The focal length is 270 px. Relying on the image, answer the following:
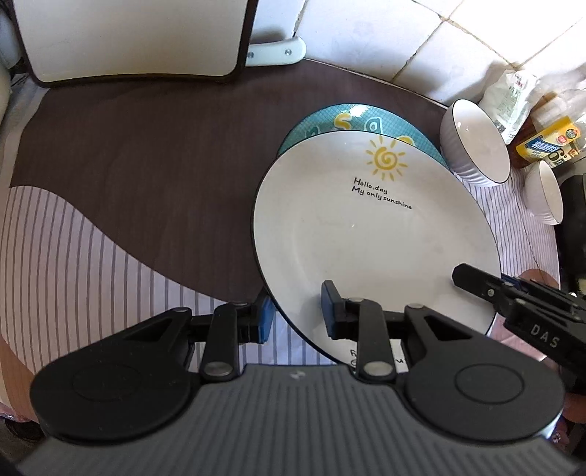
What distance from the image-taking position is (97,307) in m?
0.177

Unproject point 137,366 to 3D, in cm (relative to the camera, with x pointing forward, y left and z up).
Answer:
(5.5, 4.0, -3.5)

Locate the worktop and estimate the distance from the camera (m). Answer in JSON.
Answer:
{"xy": [128, 176], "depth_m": 0.208}

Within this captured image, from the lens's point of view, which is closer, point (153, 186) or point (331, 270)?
point (331, 270)

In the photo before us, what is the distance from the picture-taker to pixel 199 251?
8.35 inches

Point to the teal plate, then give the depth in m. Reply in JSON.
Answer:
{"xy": [344, 119], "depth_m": 0.233}

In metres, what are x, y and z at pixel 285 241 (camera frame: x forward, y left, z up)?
(0.162, 0.005, -0.008)

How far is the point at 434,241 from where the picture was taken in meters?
0.197

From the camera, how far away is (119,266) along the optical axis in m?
0.191

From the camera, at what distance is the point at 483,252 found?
18.7 centimetres

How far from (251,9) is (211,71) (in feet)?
0.272

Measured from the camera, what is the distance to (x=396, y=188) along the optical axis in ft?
0.682

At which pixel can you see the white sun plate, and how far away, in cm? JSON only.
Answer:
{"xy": [374, 234], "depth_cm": 19.0}

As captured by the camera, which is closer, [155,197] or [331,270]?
[331,270]

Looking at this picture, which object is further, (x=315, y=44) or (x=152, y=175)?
(x=315, y=44)

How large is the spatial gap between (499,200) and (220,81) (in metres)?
0.418

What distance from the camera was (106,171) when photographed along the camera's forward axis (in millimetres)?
202

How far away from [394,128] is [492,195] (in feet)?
0.715

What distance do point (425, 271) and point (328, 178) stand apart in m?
0.099

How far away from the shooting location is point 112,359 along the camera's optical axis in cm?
5.6
